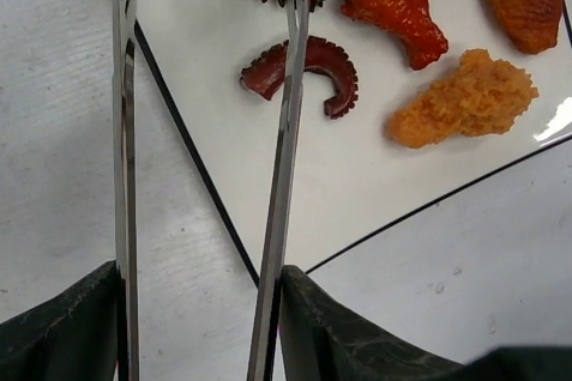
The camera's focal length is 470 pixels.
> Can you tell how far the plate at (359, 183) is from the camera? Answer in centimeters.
25.7 centimeters
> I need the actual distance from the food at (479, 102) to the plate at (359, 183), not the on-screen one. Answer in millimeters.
69 millimeters
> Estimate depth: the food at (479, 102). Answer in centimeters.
22.4 centimeters
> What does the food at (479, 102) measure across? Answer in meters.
0.035 meters
